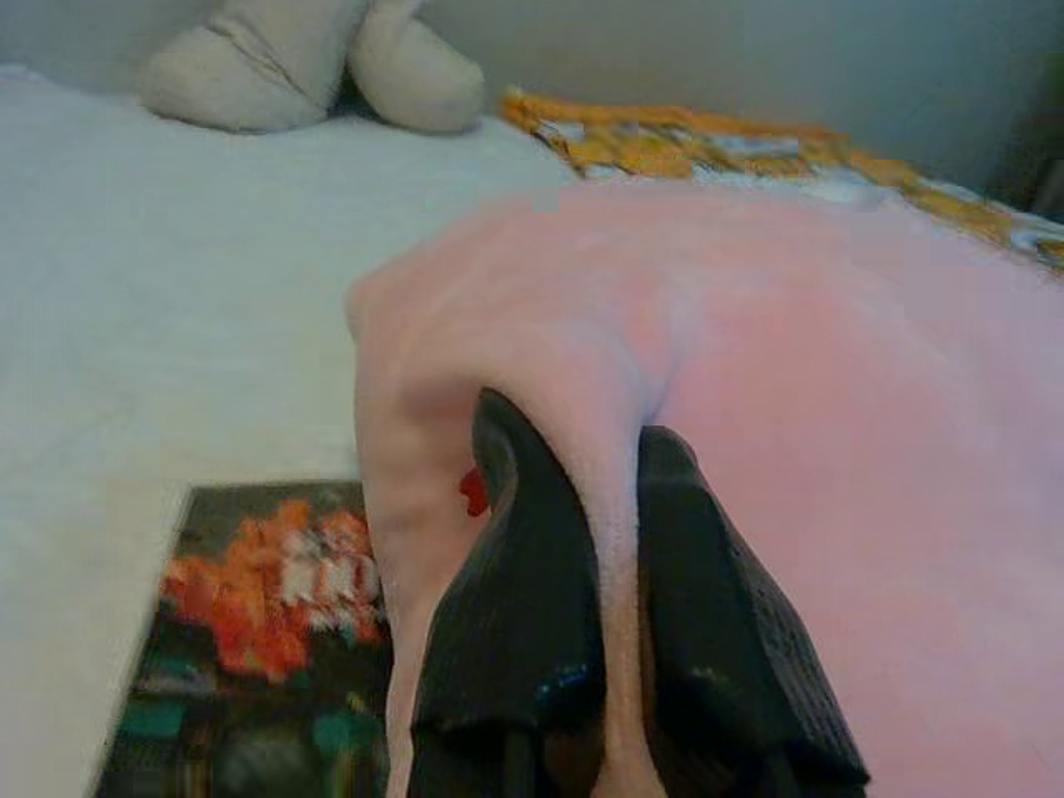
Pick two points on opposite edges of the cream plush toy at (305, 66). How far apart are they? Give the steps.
True size ~ 47.8 cm
Edges: (147, 66), (477, 66)
Apparent size = 477 - 147 = 330 px
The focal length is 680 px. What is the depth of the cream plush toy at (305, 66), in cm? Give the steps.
Depth = focal length * true size / apparent size = 680 * 47.8 / 330 = 98.5 cm
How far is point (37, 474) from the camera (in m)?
0.40
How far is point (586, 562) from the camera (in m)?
0.06
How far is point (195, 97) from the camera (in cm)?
92.3
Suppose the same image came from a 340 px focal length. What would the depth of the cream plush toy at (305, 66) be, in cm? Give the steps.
Depth = focal length * true size / apparent size = 340 * 47.8 / 330 = 49.2 cm
